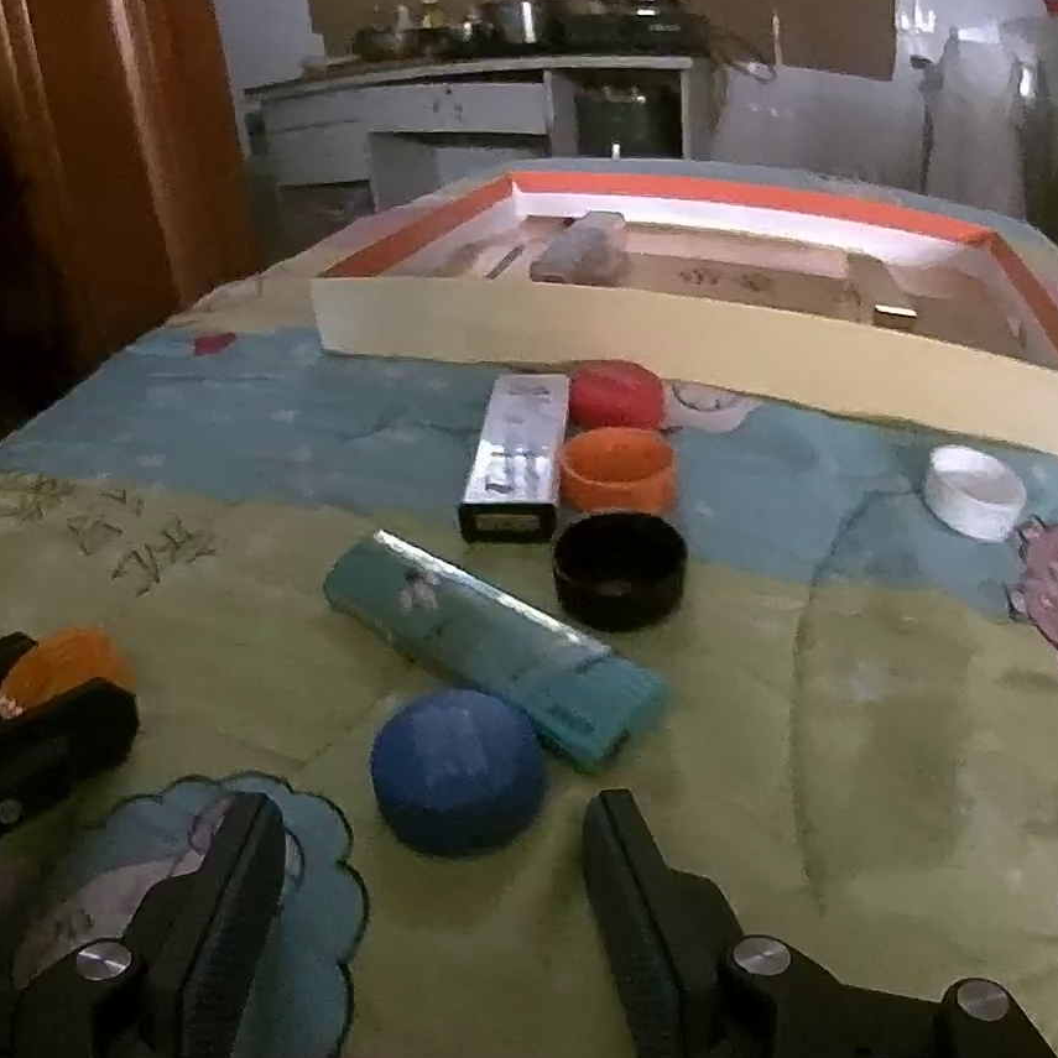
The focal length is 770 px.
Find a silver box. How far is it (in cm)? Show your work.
Position in the image: (514, 465)
Edges: (475, 454), (559, 463)
Apparent size = sqrt((559 - 475)^2 + (463 - 454)^2) = 84 px
Physical size: about 2.3 cm
Depth = focal length * physical size / apparent size = 770 * 2.3 / 84 = 21.1 cm
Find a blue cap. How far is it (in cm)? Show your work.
Position in the image: (460, 774)
Edges: (373, 794), (545, 751)
Apparent size = sqrt((545 - 373)^2 + (794 - 751)^2) = 177 px
Physical size: about 3.0 cm
Depth = focal length * physical size / apparent size = 770 * 3.0 / 177 = 13.1 cm
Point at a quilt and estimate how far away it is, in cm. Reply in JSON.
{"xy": [886, 757], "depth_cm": 12.6}
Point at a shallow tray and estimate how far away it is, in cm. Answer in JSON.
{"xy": [699, 340], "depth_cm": 22.8}
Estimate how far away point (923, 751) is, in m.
0.125
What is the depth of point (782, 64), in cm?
151.4
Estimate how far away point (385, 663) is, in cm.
16.5
